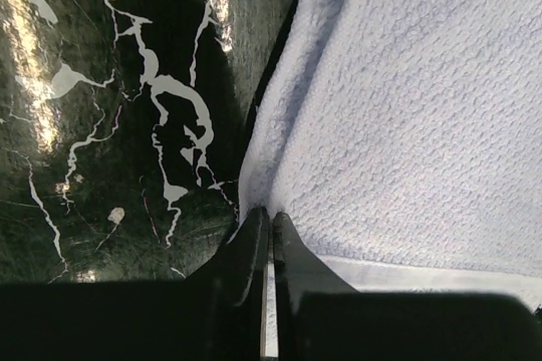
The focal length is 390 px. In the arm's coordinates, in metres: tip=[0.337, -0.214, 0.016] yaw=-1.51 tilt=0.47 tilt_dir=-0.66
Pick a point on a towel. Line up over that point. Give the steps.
Towel: at (424, 143)
Going straight down, the gripper lands at: (269, 218)
Offset right in the image ≈ 0.063 m
Offset up in the image ≈ 0.024 m
Image right, in the arm's axes = (cos(yaw), sin(yaw)) = (cos(-1.51), sin(-1.51)) = (0.061, -0.998)
Image up, in the arm's axes = (-sin(yaw), cos(yaw)) = (0.998, 0.061)
Move = offset right * image right + offset up * image up = 0.063 * (0.061, -0.998) + 0.024 * (0.998, 0.061) = (0.028, -0.061) m
Target = tip + move = (0.337, -0.214) + (0.028, -0.061) = (0.365, -0.275) m
Distance to move = sqrt(0.028^2 + (-0.061)^2) = 0.067 m
Lined up already (within 0.02 m)? 0.067 >= 0.02, so no
